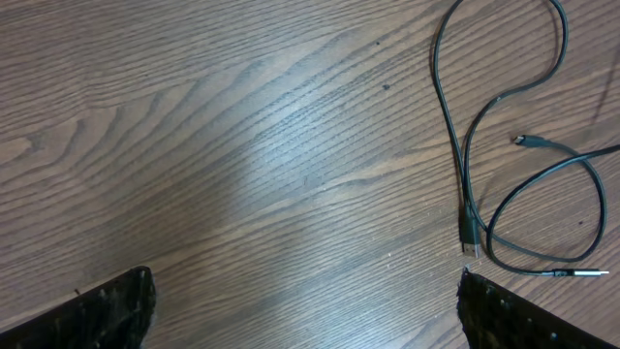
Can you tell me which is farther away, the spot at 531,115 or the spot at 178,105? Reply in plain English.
The farther one is the spot at 531,115.
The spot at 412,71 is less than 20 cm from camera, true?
no
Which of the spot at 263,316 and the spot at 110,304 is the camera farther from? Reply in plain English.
The spot at 263,316.
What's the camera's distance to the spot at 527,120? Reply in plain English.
31.7 cm.
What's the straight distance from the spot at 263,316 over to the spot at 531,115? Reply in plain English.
I'd say 32.7 cm.
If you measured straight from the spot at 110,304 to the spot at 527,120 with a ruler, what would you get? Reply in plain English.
I get 37.2 cm.
